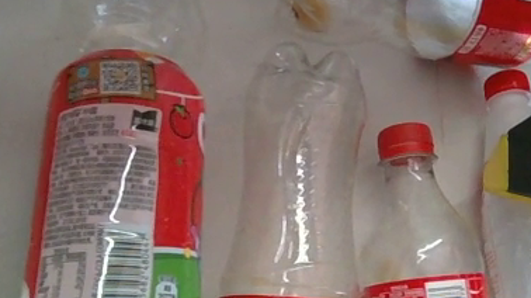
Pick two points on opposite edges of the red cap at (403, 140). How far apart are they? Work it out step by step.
Actual size ≈ 2.8 cm
Edge pixels: (378, 144), (431, 136)
Size in the image = √((431 - 378)² + (144 - 136)²) = 54 px
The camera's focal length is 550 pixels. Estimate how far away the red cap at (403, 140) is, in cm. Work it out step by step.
Depth = focal length × actual size / size in the image = 550 × 2.8 / 54 = 28.5 cm
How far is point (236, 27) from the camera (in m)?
0.300
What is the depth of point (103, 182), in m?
0.186
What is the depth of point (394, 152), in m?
0.288
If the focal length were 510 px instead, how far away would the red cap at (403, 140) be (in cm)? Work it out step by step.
Depth = focal length × actual size / size in the image = 510 × 2.8 / 54 = 26.4 cm
